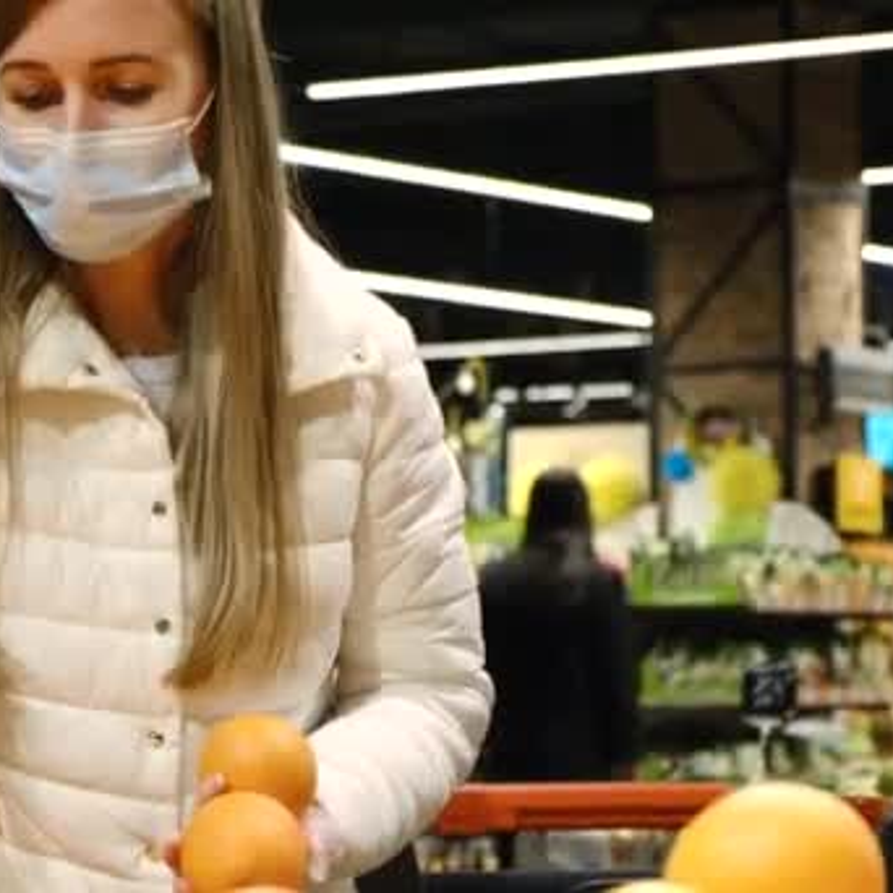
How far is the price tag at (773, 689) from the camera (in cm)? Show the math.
Opposite edges: (740, 688), (799, 688)
Real size ~ 13.7 cm
Size in the image = 799 - 740 = 59 px
Focal length ~ 2540 px
Depth = focal length * real size / size in the image = 2540 * 13.7 / 59 = 589.8 cm
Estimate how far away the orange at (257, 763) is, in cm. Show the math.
Opposite edges: (203, 744), (316, 780)
Real size ~ 7.1 cm
Size in the image = sqrt((316 - 203)**2 + (780 - 744)**2) = 119 px
Depth = focal length * real size / size in the image = 2540 * 7.1 / 119 = 151.5 cm
